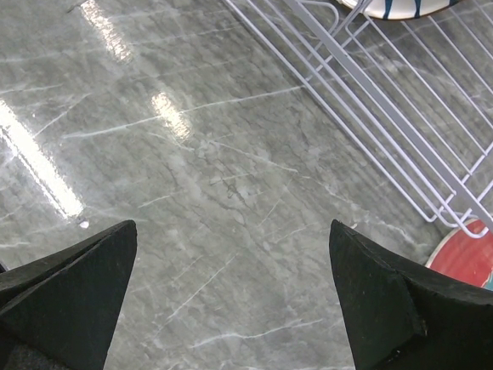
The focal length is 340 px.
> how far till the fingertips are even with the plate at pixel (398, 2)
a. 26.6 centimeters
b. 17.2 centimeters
a
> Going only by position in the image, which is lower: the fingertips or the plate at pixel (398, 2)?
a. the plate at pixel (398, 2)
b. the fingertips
b
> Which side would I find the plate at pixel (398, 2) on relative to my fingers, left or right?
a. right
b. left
a
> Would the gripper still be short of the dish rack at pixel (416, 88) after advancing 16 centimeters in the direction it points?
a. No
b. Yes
b
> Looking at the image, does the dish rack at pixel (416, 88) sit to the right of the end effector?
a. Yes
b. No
a
